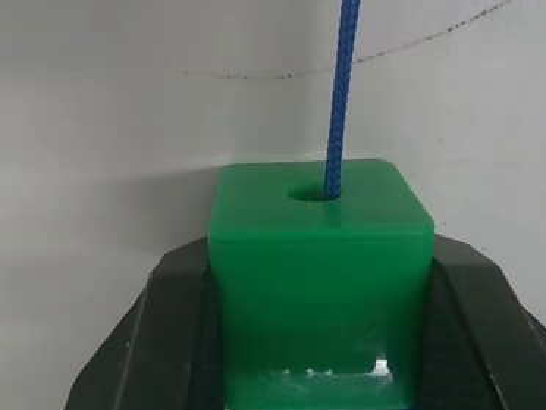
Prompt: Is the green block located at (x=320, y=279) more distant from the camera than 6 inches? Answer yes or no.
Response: No

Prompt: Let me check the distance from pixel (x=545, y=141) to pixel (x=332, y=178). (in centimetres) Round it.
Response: It's about 4 centimetres.

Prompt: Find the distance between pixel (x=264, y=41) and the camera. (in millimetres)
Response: 93 millimetres or so.

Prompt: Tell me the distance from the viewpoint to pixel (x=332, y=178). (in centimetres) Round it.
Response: It's roughly 9 centimetres from the lens.

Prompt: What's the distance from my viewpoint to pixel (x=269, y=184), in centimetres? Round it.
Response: Pixel (x=269, y=184) sits about 9 centimetres away.

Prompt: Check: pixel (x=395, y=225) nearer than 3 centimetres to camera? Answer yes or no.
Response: No

